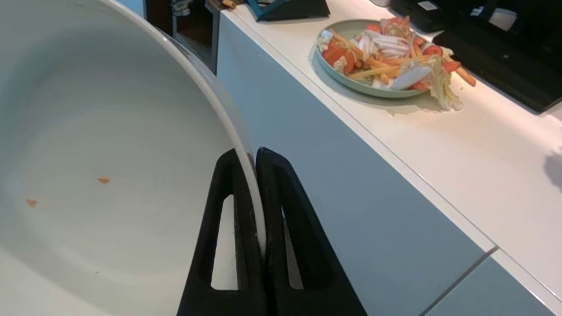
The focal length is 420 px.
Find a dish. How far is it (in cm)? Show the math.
Position in the image: (380, 58)
Opposite edges: (316, 41), (466, 72)
Span in pixels = √((466 − 316)² + (72 − 41)²) = 153 px
Actual span ≈ 24.1 cm
Depth = focal length × actual span / span in pixels = 420 × 24.1 / 153 = 66.2 cm
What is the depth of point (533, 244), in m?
0.470
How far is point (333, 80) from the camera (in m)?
0.636
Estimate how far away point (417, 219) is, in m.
0.529
